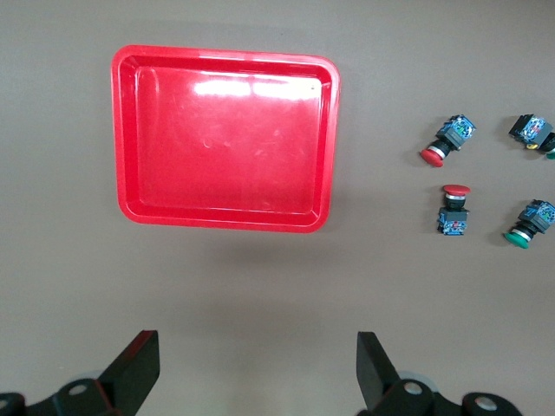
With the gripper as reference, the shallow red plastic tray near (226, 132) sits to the left.
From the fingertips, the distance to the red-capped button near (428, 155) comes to 44 cm.
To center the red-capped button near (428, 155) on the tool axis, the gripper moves 24 cm to the right and 12 cm up.
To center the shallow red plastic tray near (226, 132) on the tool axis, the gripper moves 7 cm to the left and 15 cm up.
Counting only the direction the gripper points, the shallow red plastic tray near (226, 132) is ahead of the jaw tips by 38 cm.
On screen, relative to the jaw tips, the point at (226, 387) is lower.
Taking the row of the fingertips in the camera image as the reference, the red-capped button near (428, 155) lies above it.
